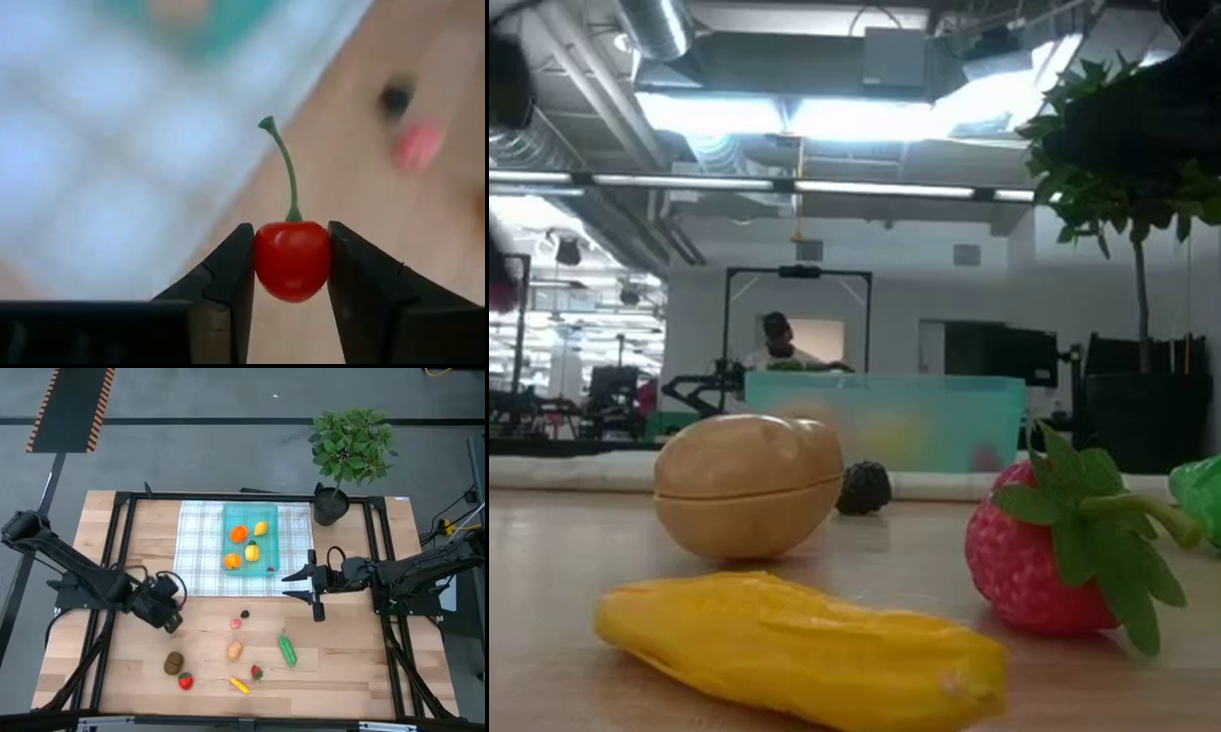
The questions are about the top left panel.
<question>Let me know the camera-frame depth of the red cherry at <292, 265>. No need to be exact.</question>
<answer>The camera is 0.09 m from the red cherry at <292, 265>.</answer>
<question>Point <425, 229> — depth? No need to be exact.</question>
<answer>Looks like 0.22 m.</answer>
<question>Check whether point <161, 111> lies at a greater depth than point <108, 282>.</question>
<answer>yes</answer>
